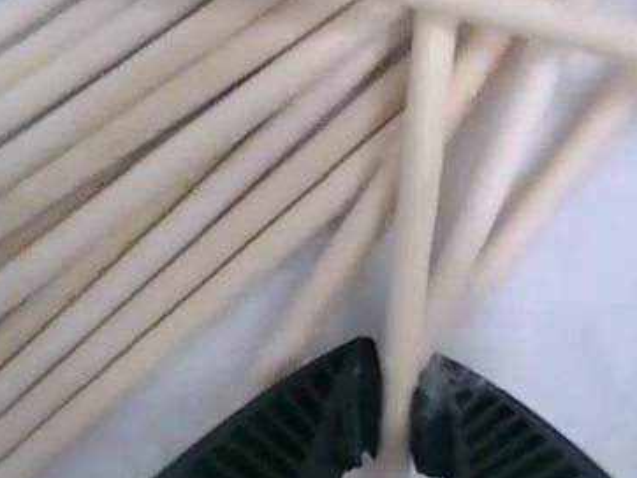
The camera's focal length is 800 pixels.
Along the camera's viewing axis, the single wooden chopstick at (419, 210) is 13.1 centimetres out.
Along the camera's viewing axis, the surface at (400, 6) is 13.1 centimetres out.
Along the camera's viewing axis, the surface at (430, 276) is 14.5 centimetres out.
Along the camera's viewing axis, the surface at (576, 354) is 14.5 centimetres out.
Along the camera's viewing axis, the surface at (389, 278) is 15.1 centimetres out.
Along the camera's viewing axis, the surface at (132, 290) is 15.4 centimetres out.
